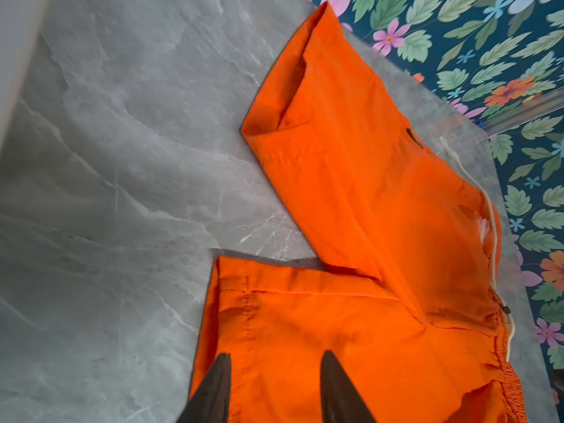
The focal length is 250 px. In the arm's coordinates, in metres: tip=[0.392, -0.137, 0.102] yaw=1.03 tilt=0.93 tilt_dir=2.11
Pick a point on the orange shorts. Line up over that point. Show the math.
Orange shorts: pixel (401, 307)
Going straight down, the gripper lands at: (202, 344)
Offset right in the picture: about 0.190 m
Offset up in the picture: about 0.023 m
Picture right, in the arm's axes = (cos(yaw), sin(yaw)) = (cos(1.03), sin(1.03)) = (0.515, 0.857)
Picture up, in the arm's axes = (-sin(yaw), cos(yaw)) = (-0.857, 0.515)
Move = offset right * picture right + offset up * picture up = 0.190 * (0.515, 0.857) + 0.023 * (-0.857, 0.515) = (0.078, 0.175) m
Target = tip + move = (0.392, -0.137) + (0.078, 0.175) = (0.470, 0.038) m
Length of the move = sqrt(0.078^2 + 0.175^2) = 0.192 m
Lined up before moving (within 0.02 m)? 0.192 >= 0.02, so no
